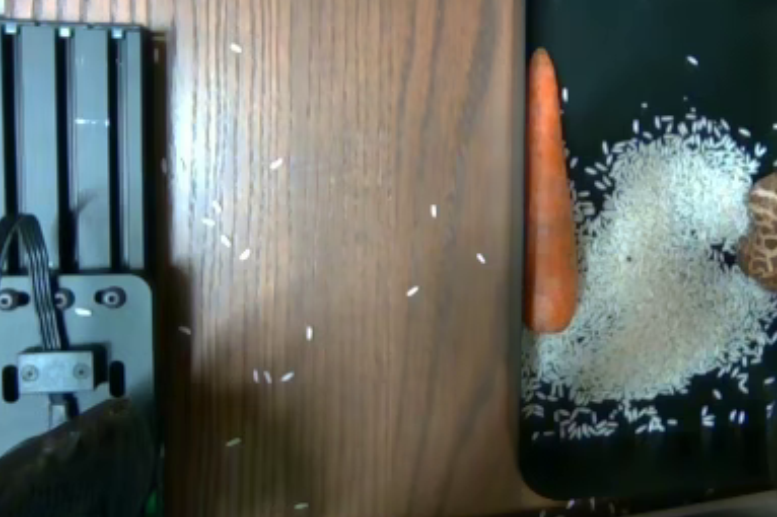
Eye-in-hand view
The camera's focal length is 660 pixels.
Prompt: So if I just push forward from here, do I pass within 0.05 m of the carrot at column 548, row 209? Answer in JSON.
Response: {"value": false}

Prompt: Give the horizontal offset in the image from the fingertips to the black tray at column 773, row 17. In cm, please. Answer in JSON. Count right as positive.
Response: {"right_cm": 16.8}

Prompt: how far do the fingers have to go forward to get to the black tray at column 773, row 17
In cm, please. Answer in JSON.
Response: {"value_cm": 29.0}

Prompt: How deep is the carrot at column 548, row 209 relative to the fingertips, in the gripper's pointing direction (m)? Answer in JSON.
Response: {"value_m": 0.206}

